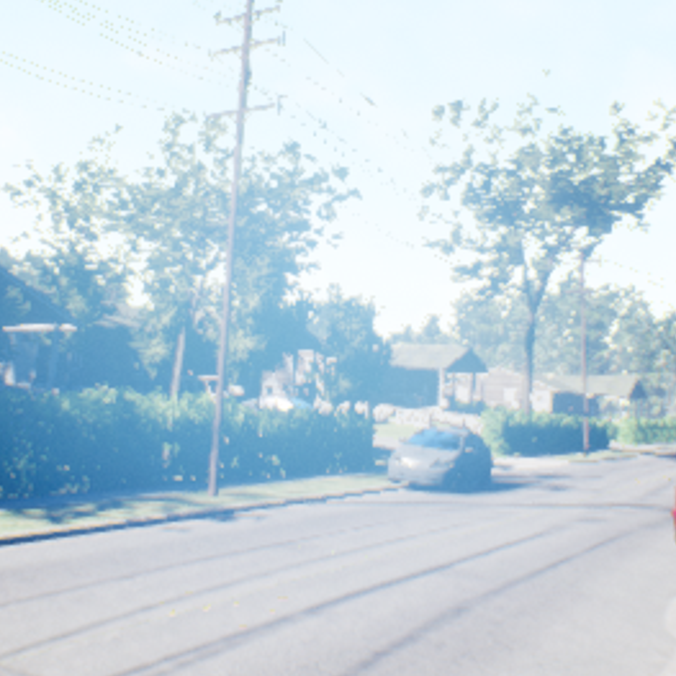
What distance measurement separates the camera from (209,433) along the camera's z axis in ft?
71.6

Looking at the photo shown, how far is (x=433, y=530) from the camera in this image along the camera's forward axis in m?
16.1

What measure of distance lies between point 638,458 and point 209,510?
123 feet

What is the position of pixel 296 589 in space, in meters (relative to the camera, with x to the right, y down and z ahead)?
(-0.53, 2.91, 10.49)

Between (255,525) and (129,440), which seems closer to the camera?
(255,525)

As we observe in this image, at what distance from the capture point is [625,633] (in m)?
9.36

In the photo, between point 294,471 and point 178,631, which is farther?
point 294,471

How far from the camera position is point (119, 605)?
9308mm

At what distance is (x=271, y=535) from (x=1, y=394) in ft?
20.5

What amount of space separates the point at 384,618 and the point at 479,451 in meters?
16.6

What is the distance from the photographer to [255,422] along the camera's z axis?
24.2 m

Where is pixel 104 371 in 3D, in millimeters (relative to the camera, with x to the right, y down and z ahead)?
(-13682, 1643, 48232)

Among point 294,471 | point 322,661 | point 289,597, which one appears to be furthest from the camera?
point 294,471

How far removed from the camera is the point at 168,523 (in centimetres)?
1537

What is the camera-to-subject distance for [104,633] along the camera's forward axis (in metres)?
8.23

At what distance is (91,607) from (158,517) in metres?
6.18

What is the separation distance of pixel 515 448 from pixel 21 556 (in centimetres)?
3384

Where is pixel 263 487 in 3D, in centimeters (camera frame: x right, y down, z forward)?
(-191, 350, 2118)

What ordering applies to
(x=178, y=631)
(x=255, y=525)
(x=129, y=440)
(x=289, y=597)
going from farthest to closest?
(x=129, y=440) → (x=255, y=525) → (x=289, y=597) → (x=178, y=631)

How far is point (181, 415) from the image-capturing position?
21.0 meters

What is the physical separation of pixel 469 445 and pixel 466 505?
4465 millimetres

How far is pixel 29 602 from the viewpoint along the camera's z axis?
921cm

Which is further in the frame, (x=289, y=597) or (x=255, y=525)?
(x=255, y=525)
